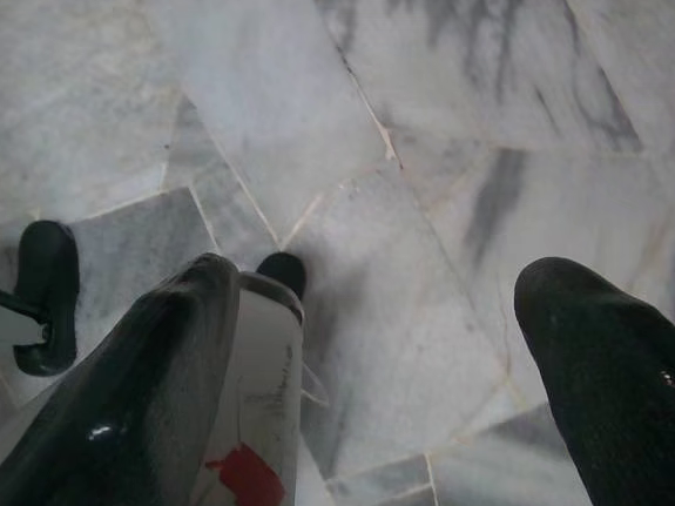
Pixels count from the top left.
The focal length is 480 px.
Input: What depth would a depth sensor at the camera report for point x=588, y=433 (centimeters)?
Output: 7.6
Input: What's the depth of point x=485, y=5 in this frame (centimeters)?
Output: 64.1
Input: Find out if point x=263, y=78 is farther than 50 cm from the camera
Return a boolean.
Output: true
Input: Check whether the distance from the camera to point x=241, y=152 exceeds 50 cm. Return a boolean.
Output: true
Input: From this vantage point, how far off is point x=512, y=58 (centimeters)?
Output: 64.4
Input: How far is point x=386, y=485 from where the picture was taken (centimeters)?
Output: 64.3
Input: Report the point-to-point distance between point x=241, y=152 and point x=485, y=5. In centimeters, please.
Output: 38.6
